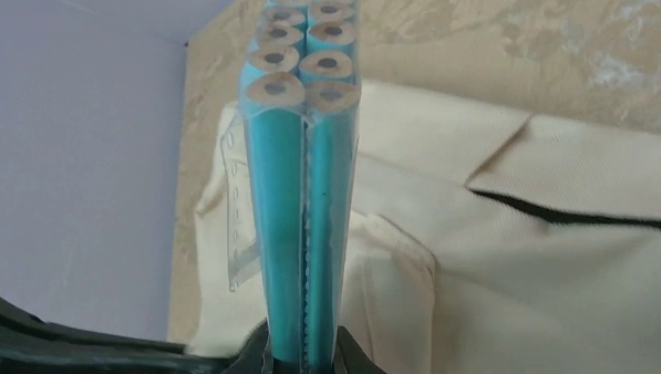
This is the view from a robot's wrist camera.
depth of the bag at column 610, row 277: 22 cm
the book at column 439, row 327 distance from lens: Can't see any book
